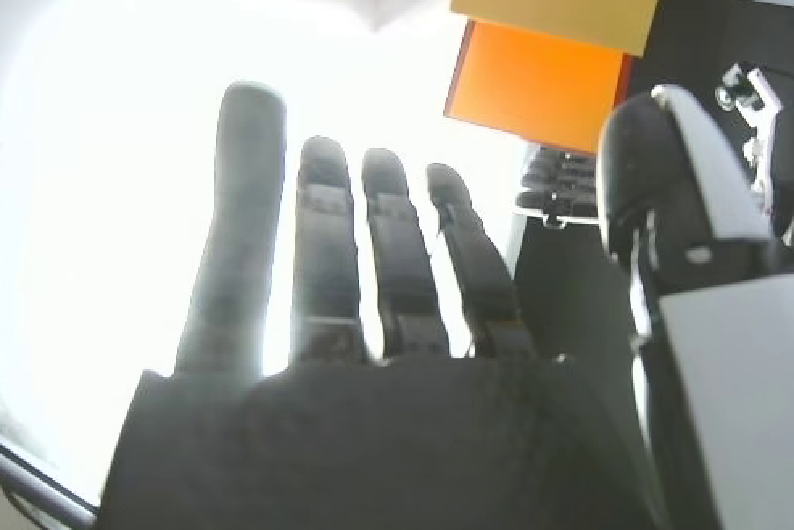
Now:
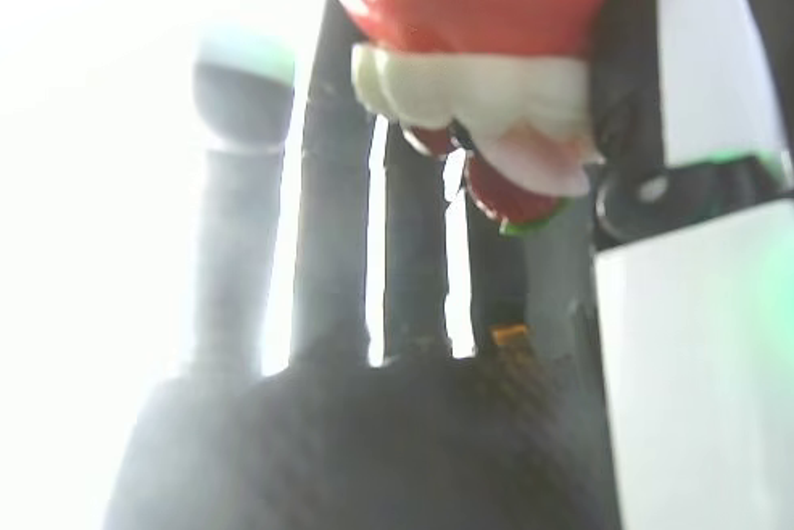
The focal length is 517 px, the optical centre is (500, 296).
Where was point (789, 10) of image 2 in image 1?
out of view
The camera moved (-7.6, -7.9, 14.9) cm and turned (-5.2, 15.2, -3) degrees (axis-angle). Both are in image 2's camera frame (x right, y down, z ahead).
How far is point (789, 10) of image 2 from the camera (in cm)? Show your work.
Same point in image 1: out of view, so can't triangulate
Depth by eye ~ 64.5 cm
